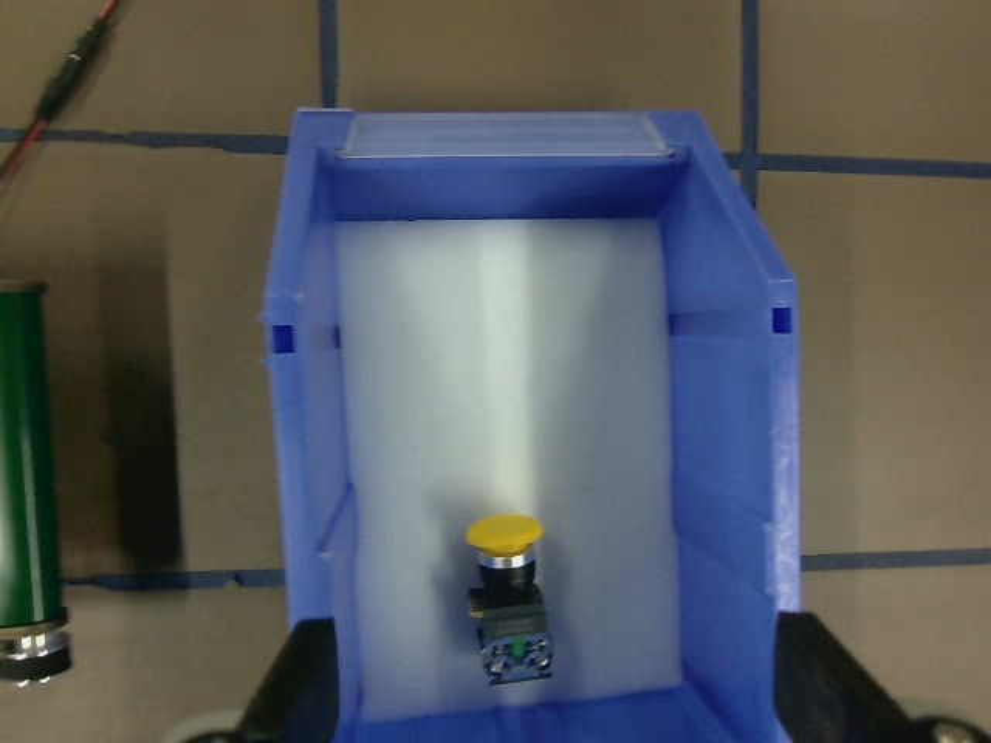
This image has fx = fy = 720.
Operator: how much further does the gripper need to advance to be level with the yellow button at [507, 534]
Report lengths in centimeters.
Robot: Approximately 19.4 centimeters
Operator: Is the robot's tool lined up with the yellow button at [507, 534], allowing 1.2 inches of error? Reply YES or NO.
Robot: NO
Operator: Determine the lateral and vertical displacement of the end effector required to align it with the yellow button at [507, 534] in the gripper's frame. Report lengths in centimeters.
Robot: Left 0.8 centimeters and down 4.5 centimeters
